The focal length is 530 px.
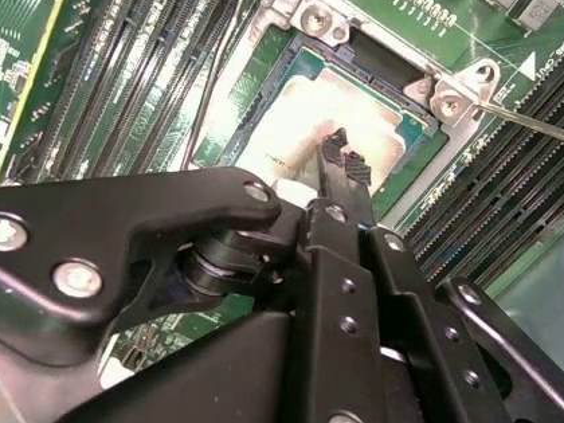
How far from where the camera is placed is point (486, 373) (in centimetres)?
8.8

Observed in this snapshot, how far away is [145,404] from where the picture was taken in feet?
0.203

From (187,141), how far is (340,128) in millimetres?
49

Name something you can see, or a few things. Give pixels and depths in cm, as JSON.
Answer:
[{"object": "chip", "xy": [317, 116], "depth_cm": 15.7}]

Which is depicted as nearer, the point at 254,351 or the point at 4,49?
the point at 254,351

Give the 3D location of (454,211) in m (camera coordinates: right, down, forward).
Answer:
(0.058, 0.000, 0.177)

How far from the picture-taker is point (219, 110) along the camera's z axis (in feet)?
0.538

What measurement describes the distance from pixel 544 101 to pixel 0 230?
5.71 inches

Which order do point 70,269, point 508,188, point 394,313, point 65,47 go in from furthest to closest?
point 508,188, point 65,47, point 394,313, point 70,269

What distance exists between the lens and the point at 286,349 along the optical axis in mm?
81

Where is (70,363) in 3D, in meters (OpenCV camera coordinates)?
(-0.027, 0.020, 0.069)

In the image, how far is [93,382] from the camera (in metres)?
0.069

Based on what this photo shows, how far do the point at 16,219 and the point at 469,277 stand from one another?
0.160 metres

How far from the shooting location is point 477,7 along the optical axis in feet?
0.477

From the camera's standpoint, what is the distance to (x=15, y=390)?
0.063 m

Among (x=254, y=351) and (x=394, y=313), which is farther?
(x=394, y=313)

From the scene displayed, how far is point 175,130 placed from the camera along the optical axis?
0.168 m

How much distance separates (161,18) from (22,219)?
94 mm
